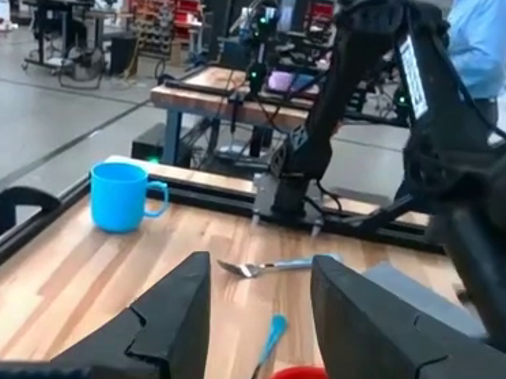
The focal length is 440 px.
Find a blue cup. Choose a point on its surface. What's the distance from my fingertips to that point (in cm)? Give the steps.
Where the fingertips would meet: pixel (268, 277), depth ≈ 11.0 cm
Blue cup: pixel (120, 178), depth ≈ 70.5 cm
Ahead = object depth − fingertip depth = 70.5 − 11.0 = 59.5 cm
Right of the fingertips ≈ -18.1 cm
Down from the fingertips ≈ -5.4 cm
Straight-line distance = √(ahead² + right² + down²) = √(59.5² + (-18.1)² + (-5.4)²) = 62.4 cm
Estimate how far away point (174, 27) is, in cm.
550.8
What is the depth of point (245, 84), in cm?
207.7
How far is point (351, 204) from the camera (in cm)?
89.4
